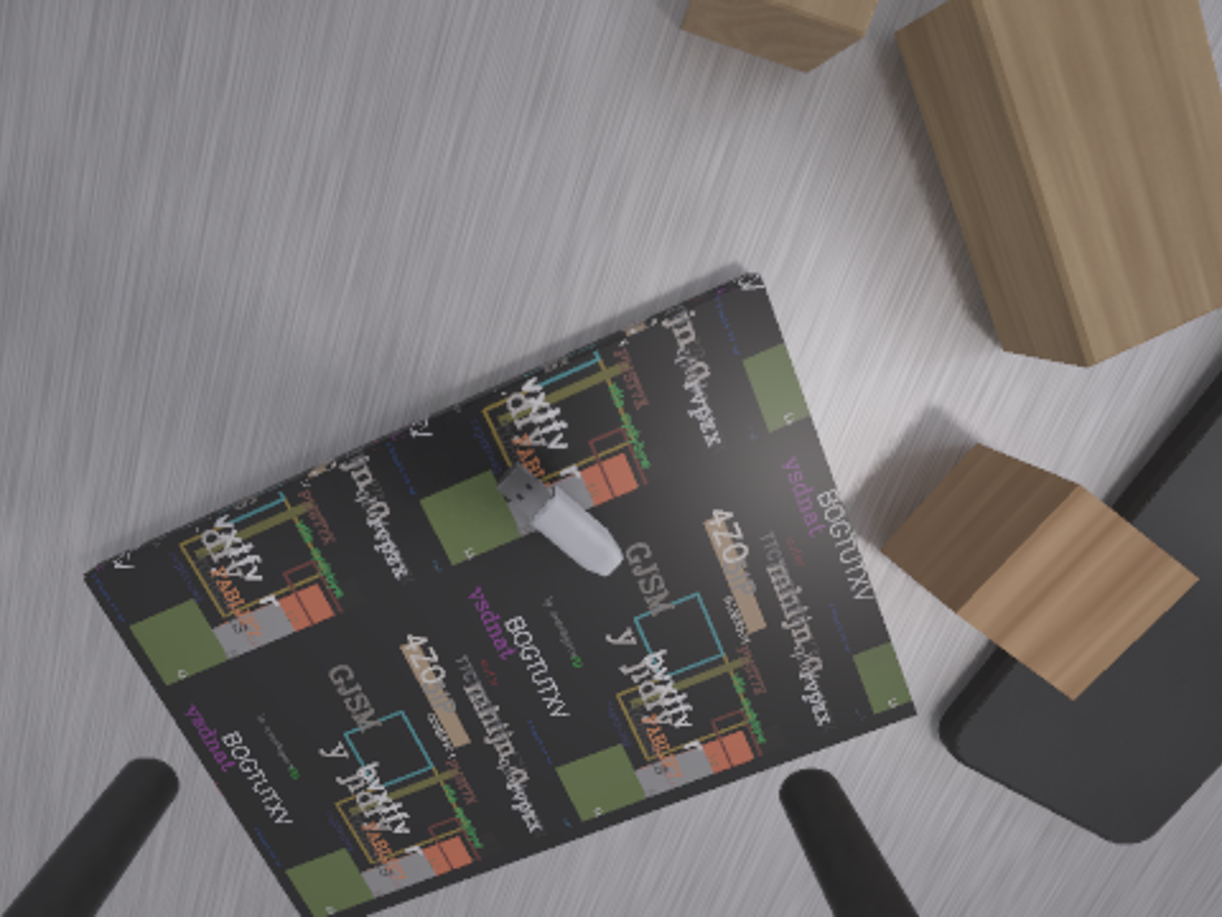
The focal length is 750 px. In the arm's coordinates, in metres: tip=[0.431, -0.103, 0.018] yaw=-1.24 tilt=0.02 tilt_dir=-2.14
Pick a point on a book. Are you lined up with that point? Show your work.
Book: pixel (492, 658)
Spot straight below the gripper: (491, 596)
Error right in the image: about 0.000 m
Error up in the image: about -0.019 m
Image right, in the arm's axes = (cos(yaw), sin(yaw)) = (cos(-1.24), sin(-1.24)) = (0.325, -0.946)
Image up, in the arm's axes = (-sin(yaw), cos(yaw)) = (0.946, 0.325)
Move = error right * image right + error up * image up = 0.000 * (0.325, -0.946) + (-0.019) * (0.946, 0.325) = (-0.018, -0.006) m
Goal = tip + move = (0.431, -0.103) + (-0.018, -0.006) = (0.413, -0.109) m
Distance to move = sqrt((-0.018)^2 + (-0.006)^2) = 0.019 m
Lined up (within 0.02 m)? 0.019 < 0.02, so yes
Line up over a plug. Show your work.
Plug: pixel (561, 520)
Spot straight below the gripper: (491, 596)
Error right in the image: about 0.018 m
Error up in the image: about 0.028 m
Image right, in the arm's axes = (cos(yaw), sin(yaw)) = (cos(-1.24), sin(-1.24)) = (0.325, -0.946)
Image up, in the arm's axes = (-sin(yaw), cos(yaw)) = (0.946, 0.325)
Move = error right * image right + error up * image up = 0.018 * (0.325, -0.946) + 0.028 * (0.946, 0.325) = (0.032, -0.008) m
Goal = tip + move = (0.431, -0.103) + (0.032, -0.008) = (0.463, -0.111) m
Distance to move = sqrt(0.032^2 + (-0.008)^2) = 0.033 m
Lined up before the move (within 0.02 m)? 0.033 >= 0.02, so no
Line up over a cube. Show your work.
Cube: pixel (1037, 566)
Spot straight below the gripper: (491, 596)
Error right in the image: about 0.126 m
Error up in the image: about 0.023 m
Image right, in the arm's axes = (cos(yaw), sin(yaw)) = (cos(-1.24), sin(-1.24)) = (0.325, -0.946)
Image up, in the arm's axes = (-sin(yaw), cos(yaw)) = (0.946, 0.325)
Move = error right * image right + error up * image up = 0.126 * (0.325, -0.946) + 0.023 * (0.946, 0.325) = (0.063, -0.112) m
Goal = tip + move = (0.431, -0.103) + (0.063, -0.112) = (0.494, -0.215) m
Distance to move = sqrt(0.063^2 + (-0.112)^2) = 0.129 m
Lined up before the move (within 0.02 m)? 0.129 >= 0.02, so no
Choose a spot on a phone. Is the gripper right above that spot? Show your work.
Phone: pixel (1220, 638)
Spot straight below the gripper: (491, 596)
Error right in the image: about 0.205 m
Error up in the image: about -0.011 m
Image right, in the arm's axes = (cos(yaw), sin(yaw)) = (cos(-1.24), sin(-1.24)) = (0.325, -0.946)
Image up, in the arm's axes = (-sin(yaw), cos(yaw)) = (0.946, 0.325)
Move = error right * image right + error up * image up = 0.205 * (0.325, -0.946) + (-0.011) * (0.946, 0.325) = (0.056, -0.198) m
Goal = tip + move = (0.431, -0.103) + (0.056, -0.198) = (0.487, -0.301) m
Distance to move = sqrt(0.056^2 + (-0.198)^2) = 0.206 m
Lined up (within 0.02 m)? 0.206 >= 0.02, so no
